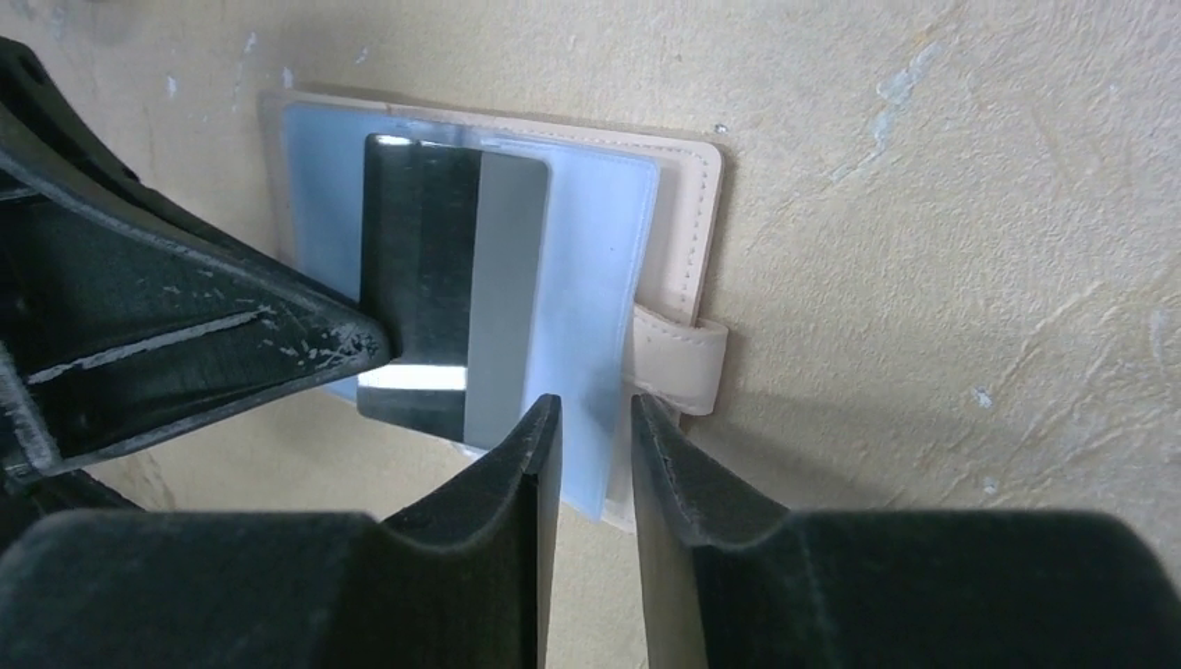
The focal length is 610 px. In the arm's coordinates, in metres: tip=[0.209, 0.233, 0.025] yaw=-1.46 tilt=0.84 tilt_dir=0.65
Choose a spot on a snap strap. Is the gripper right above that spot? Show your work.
Snap strap: pixel (676, 363)
Spot straight below the gripper: (614, 396)
Error right in the image ~ 0.017 m
Error up in the image ~ 0.011 m
Image right, in the arm's axes = (cos(yaw), sin(yaw)) = (cos(-1.46), sin(-1.46)) = (0.111, -0.994)
Image up, in the arm's axes = (-sin(yaw), cos(yaw)) = (0.994, 0.111)
Move = error right * image right + error up * image up = 0.017 * (0.111, -0.994) + 0.011 * (0.994, 0.111) = (0.013, -0.016) m
Target = tip + move = (0.209, 0.233) + (0.013, -0.016) = (0.222, 0.217) m
Distance to move = sqrt(0.013**2 + (-0.016)**2) = 0.021 m
Lined up (within 0.02 m)? 0.021 >= 0.02, so no
